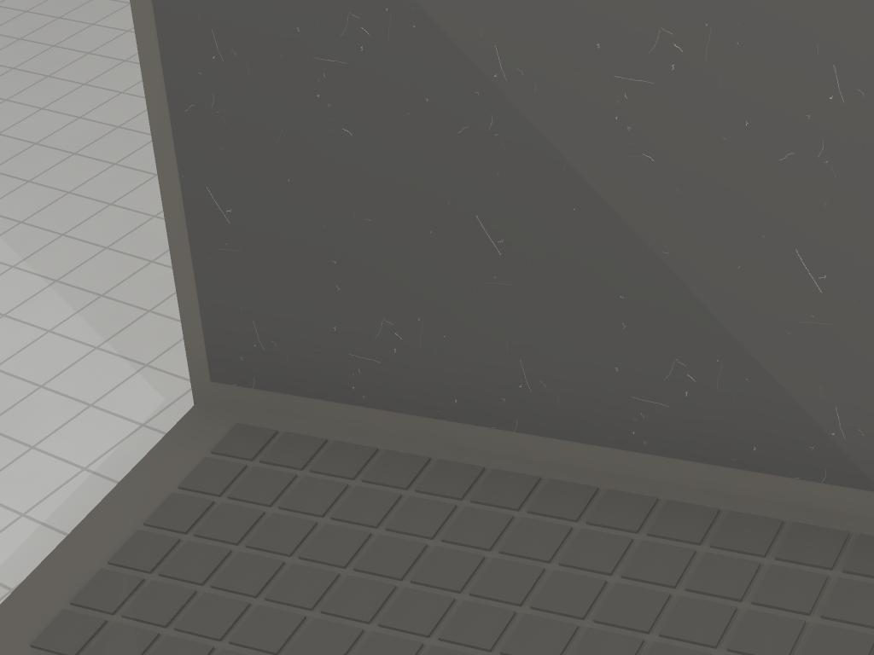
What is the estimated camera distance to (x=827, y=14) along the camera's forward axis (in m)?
0.47

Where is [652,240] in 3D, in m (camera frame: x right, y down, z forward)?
(0.060, -0.024, 0.519)

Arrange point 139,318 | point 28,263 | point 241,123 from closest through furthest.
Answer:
point 241,123 → point 139,318 → point 28,263

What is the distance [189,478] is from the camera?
591 millimetres

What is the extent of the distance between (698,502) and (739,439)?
2.3cm

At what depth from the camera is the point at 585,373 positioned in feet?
1.80

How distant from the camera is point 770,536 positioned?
519 millimetres

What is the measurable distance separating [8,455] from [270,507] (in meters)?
0.12

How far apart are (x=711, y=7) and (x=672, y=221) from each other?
6.2 centimetres

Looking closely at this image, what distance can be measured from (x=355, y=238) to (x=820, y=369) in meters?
0.15

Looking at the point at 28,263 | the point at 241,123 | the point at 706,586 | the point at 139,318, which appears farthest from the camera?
the point at 28,263

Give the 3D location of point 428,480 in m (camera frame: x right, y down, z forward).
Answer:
(-0.002, 0.047, 0.568)

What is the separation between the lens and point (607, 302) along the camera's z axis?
53.4cm

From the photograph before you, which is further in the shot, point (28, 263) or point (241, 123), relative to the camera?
point (28, 263)

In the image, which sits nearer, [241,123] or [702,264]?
[702,264]

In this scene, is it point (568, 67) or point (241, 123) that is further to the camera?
point (241, 123)

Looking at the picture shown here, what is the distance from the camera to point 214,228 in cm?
59.5

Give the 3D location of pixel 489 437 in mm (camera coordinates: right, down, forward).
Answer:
(16, 34, 575)

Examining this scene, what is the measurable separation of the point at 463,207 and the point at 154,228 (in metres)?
0.26

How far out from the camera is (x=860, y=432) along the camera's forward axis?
20.11 inches

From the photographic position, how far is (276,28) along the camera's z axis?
0.55m

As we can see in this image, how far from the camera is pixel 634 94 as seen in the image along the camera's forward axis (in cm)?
50.3

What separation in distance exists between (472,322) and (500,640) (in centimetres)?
10.3
